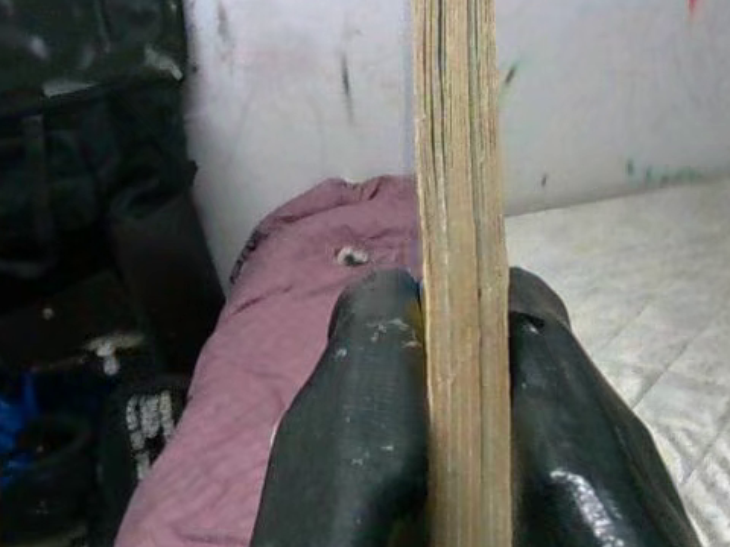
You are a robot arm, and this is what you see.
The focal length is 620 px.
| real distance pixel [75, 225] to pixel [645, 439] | 1064 millimeters. |
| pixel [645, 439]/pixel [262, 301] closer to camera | Pixel [645, 439]. |
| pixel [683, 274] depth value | 940 millimeters. |
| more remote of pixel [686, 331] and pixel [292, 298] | Pixel [292, 298]. |
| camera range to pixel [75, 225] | 1003 millimeters. |
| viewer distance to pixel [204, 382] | 933 millimeters. |
